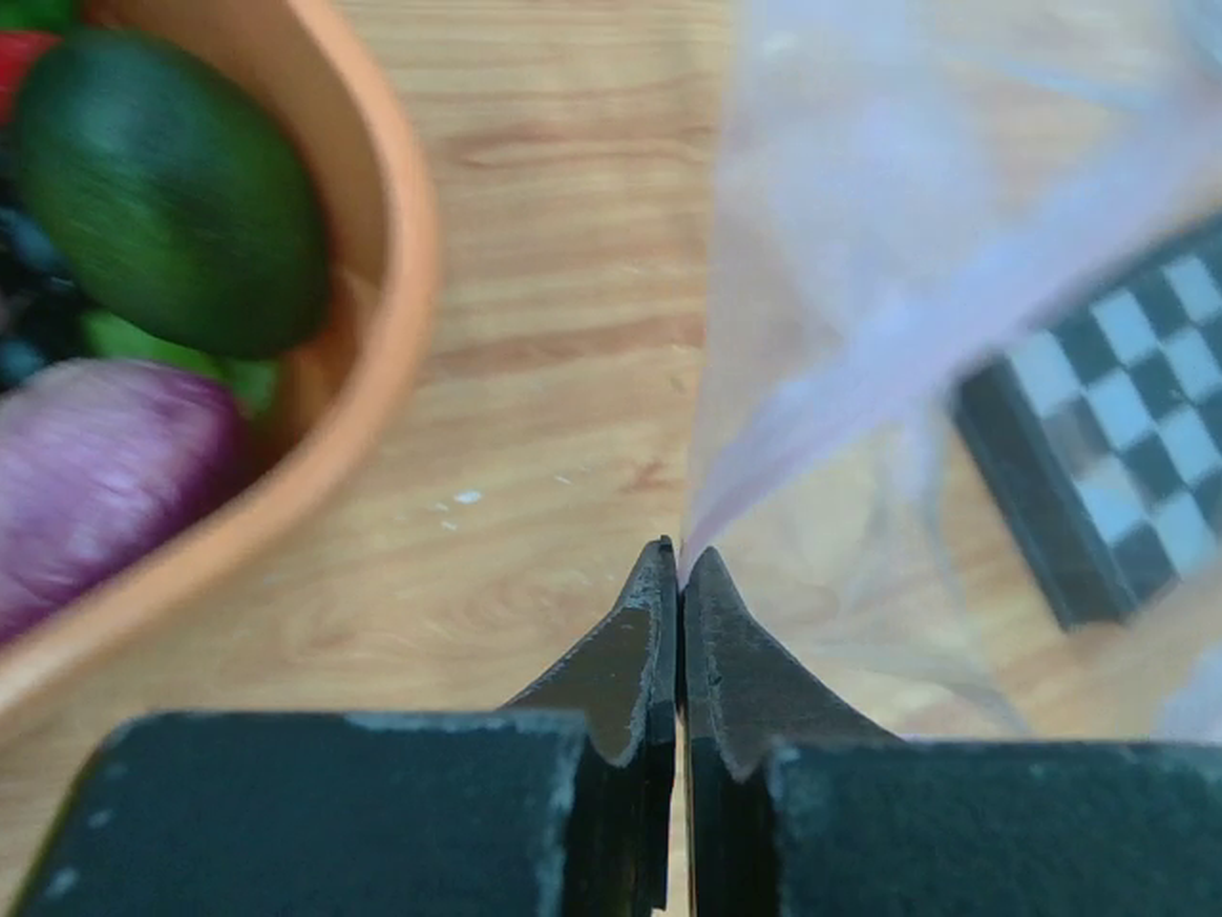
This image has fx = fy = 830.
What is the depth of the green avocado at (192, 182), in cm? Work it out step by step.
Physical span ≈ 5.3 cm
Edges: (70, 268), (277, 124)
Span in the image = sqrt((277 - 70)^2 + (268 - 124)^2) = 252 px
Depth = focal length * physical span / span in the image = 830 * 5.3 / 252 = 17.5 cm
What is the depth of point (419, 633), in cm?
30.5
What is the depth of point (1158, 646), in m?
0.446
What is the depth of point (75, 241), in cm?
16.5
